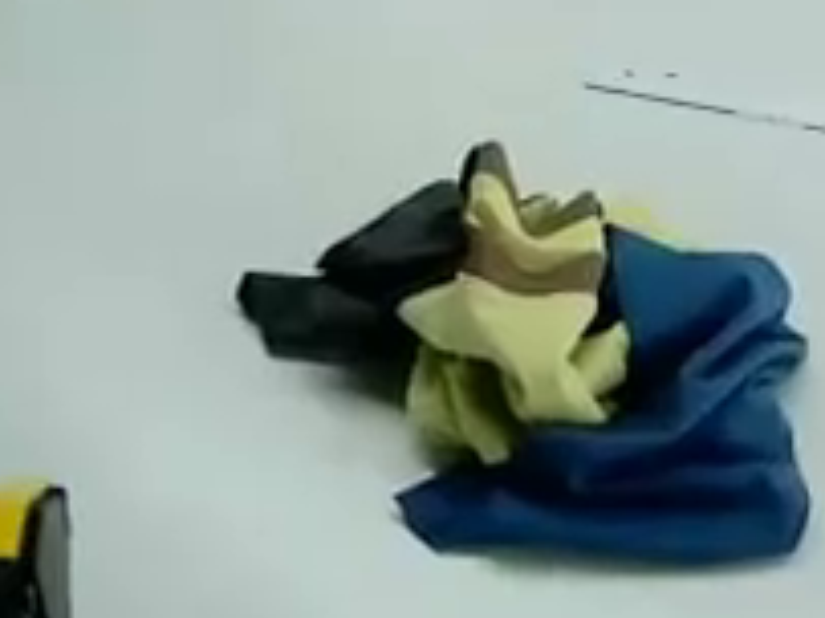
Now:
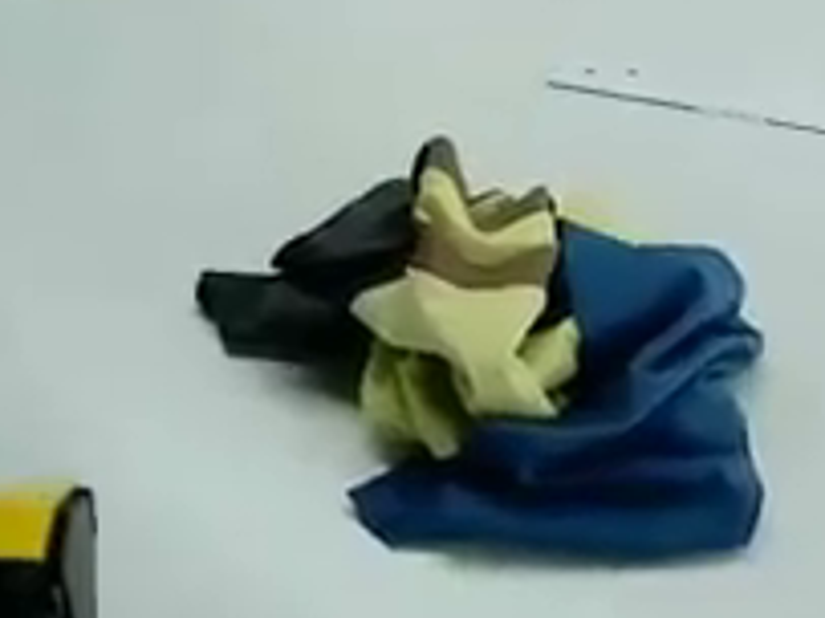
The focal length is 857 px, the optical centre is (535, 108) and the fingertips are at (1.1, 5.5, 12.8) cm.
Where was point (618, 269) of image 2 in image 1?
[668, 275]
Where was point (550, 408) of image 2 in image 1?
[600, 414]
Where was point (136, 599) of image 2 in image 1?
[157, 601]
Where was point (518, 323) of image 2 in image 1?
[569, 329]
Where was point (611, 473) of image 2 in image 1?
[659, 480]
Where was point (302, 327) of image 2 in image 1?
[351, 330]
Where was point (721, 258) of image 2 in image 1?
[768, 264]
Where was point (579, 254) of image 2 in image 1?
[628, 260]
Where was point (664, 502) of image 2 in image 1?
[711, 508]
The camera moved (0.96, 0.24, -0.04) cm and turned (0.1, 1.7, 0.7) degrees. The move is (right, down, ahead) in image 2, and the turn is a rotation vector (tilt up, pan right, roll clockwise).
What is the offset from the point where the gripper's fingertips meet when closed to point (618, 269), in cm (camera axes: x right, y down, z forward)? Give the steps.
In image 1: (668, 275)
Lens distortion: too large to triangulate
Depth ≈ 34.4 cm
Right of the camera ≈ 3.4 cm
Down from the camera ≈ 6.6 cm
Offset = (right, down, depth) − fingertips = (3.4, 6.6, 34.4) − (1.1, 5.5, 12.8) = (2.3, 1.1, 21.6) cm
Between the fingers? no
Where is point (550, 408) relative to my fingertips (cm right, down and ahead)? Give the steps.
In image 1: (600, 414)
Lens distortion: too large to triangulate
Depth ≈ 29.3 cm
Right of the camera ≈ 0.5 cm
Down from the camera ≈ 10.7 cm
Offset = (right, down, depth) − fingertips = (0.5, 10.7, 29.3) − (1.1, 5.5, 12.8) = (-0.6, 5.2, 16.5) cm
Between the fingers? no
